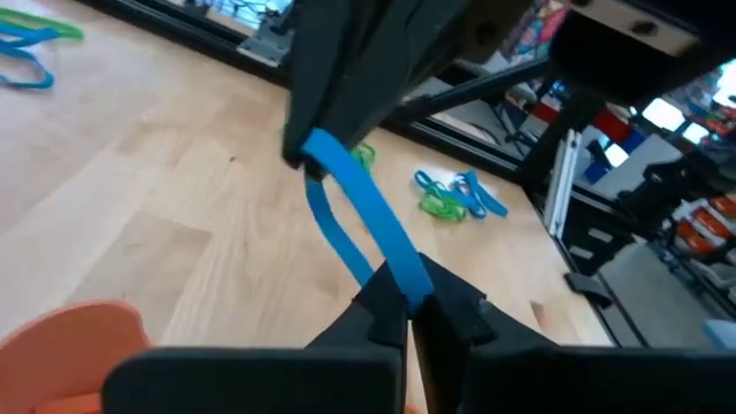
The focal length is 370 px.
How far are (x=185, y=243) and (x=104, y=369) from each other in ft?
0.333

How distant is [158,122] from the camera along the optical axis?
31.6 cm

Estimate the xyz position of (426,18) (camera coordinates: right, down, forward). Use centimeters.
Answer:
(1.3, -4.5, 8.7)

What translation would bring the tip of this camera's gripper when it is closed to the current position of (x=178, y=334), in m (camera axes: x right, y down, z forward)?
(-0.110, 0.045, 0.083)

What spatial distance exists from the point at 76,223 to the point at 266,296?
0.117 metres

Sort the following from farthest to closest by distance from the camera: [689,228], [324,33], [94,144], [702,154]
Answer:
[689,228], [702,154], [94,144], [324,33]

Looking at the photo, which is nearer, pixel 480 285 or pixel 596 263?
pixel 480 285

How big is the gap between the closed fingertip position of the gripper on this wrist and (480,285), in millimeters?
246

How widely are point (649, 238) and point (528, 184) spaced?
26.2 centimetres

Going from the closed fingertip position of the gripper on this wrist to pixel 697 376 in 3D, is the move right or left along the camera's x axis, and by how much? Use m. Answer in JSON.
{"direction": "right", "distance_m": 0.021}

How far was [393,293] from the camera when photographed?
0.254ft

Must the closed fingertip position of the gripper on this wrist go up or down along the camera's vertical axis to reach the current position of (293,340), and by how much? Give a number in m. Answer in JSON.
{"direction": "down", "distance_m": 0.057}

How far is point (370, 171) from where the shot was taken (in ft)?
1.323

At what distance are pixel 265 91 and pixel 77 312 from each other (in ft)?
1.201

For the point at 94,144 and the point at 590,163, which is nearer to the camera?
the point at 94,144

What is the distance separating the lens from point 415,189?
16.47 inches

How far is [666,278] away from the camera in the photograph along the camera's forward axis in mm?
2765

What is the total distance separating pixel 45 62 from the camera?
1.022ft

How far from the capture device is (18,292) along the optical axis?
0.575 ft

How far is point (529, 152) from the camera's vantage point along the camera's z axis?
0.561 m

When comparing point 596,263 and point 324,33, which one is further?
point 596,263

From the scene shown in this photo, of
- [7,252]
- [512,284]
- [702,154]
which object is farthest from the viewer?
[702,154]

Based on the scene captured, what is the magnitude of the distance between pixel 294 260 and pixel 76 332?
14.5 centimetres

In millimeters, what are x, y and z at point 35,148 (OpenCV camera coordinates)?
(-220, -40, 241)

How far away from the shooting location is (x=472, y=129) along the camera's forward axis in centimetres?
65.1

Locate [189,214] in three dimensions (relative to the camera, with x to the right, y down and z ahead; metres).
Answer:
(-0.125, 0.003, 0.255)

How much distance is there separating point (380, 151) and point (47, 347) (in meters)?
0.369
